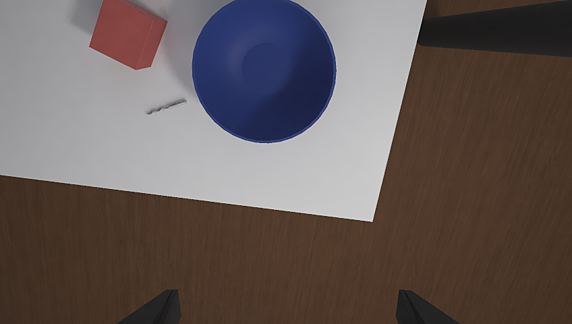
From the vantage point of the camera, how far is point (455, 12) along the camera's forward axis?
1177 millimetres

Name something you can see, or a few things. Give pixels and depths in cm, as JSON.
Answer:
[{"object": "bowl", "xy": [264, 69], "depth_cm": 43.5}, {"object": "block", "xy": [127, 33], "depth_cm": 38.3}]

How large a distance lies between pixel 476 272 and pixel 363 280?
1.593 ft

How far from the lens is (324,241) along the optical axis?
58.11 inches

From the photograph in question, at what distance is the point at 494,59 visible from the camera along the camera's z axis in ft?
4.022

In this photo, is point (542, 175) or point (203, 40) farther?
point (542, 175)

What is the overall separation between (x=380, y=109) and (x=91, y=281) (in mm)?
1588

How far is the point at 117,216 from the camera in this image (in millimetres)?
1446

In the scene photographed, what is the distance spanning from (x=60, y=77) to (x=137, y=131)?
0.369 ft

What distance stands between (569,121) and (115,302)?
6.539ft

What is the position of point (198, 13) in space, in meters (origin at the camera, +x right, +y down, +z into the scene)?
(-0.103, -0.175, 0.418)

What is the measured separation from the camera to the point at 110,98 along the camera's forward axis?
1.486 feet

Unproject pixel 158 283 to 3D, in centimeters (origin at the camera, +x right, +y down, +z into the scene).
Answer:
(-56.0, 53.6, 155.6)

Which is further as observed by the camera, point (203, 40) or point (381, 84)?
point (381, 84)

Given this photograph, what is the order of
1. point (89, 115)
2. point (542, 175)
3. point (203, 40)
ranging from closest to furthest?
point (203, 40) < point (89, 115) < point (542, 175)

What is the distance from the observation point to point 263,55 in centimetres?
42.9

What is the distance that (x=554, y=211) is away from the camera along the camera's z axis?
4.659 ft

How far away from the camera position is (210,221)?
4.754 ft
